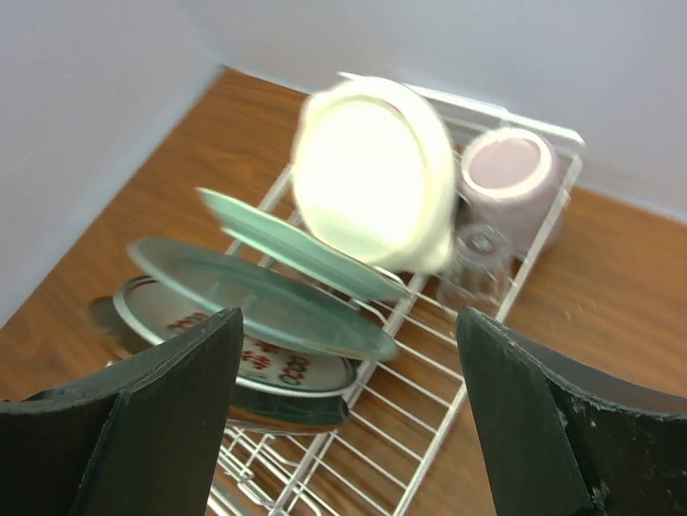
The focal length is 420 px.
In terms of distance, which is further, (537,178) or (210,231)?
(210,231)

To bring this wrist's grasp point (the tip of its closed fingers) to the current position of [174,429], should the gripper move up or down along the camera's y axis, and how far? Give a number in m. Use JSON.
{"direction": "down", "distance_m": 0.018}

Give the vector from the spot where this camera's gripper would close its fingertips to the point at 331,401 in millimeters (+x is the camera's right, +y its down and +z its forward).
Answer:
(-15, 89, 182)

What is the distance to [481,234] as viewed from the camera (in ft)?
1.186

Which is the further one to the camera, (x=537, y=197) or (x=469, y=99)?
(x=469, y=99)

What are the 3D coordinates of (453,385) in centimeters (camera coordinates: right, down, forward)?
(10.2, 12.1, 42.2)

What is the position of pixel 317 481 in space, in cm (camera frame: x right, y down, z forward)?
(-3.5, 21.6, 41.9)

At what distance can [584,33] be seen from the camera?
13.16 inches

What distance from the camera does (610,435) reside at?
6.0cm

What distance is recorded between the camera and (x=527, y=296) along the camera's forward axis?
1.436ft

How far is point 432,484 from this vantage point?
1.284ft

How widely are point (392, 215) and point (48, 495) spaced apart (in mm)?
342

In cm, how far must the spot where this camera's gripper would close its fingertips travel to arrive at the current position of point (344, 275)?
14.4

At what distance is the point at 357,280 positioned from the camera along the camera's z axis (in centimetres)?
29.8

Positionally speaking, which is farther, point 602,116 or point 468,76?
point 468,76

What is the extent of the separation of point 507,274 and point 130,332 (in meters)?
0.289

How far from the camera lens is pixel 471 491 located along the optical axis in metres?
0.380

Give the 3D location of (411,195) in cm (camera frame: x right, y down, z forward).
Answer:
(5.1, -6.0, 36.5)

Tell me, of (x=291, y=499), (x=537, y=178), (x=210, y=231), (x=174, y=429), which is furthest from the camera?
(x=210, y=231)

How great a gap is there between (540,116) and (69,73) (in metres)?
0.634

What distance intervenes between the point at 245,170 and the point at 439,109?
1.036 ft

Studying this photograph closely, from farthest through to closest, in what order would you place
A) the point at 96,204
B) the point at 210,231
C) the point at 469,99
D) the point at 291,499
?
the point at 96,204
the point at 210,231
the point at 469,99
the point at 291,499

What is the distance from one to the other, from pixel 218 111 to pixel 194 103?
62 mm

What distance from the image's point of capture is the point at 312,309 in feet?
1.169

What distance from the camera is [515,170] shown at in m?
0.348

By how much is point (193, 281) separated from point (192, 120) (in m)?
0.522

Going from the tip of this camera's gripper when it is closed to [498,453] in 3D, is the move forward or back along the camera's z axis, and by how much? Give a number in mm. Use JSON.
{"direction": "back", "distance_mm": 44}
